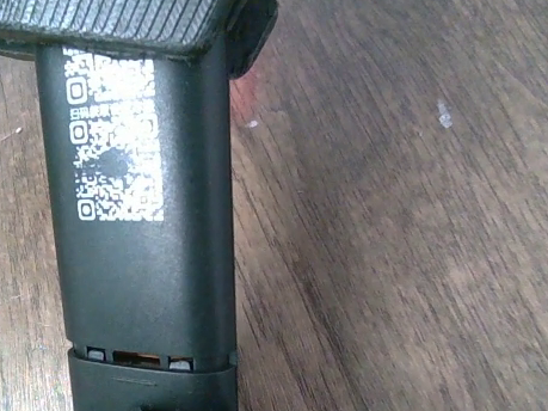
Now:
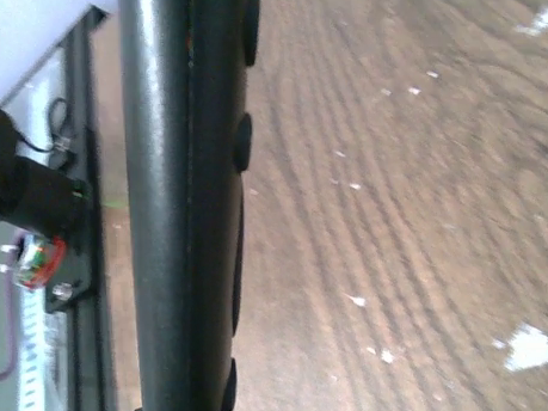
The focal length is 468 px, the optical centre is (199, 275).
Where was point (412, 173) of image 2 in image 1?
[17, 255]
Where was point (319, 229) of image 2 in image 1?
out of view
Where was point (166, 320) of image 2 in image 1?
moved
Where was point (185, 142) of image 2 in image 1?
moved
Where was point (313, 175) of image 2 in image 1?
out of view
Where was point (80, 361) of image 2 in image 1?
out of view
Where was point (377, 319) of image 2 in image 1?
out of view
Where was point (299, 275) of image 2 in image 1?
out of view
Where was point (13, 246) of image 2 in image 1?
out of view
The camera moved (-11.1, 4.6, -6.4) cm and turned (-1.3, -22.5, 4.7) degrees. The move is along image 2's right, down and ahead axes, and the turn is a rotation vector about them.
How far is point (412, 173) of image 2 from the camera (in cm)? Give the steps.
Same point in image 1: (17, 255)
Lens distortion: small
Corrected for the turn = (17, 255) rotated by (1.3, 22.5, -4.7) degrees = (208, 253)
Shift in x = 208 − 412 = -204 px
Pixels from centre = 208 − 199 = 9 px
Depth = (focal length × move right − pixels from centre × move ahead) ÷ shift = (468 × (-11.1) − 9 × (-6.4)) ÷ (-204) = (-5194.8 − (-57.6)) ÷ (-204) = -5137.2 ÷ (-204) = 25.2 cm
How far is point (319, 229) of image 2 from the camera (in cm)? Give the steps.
Same point in image 1: out of view, so can't triangulate
Depth by eye ≈ 27.6 cm
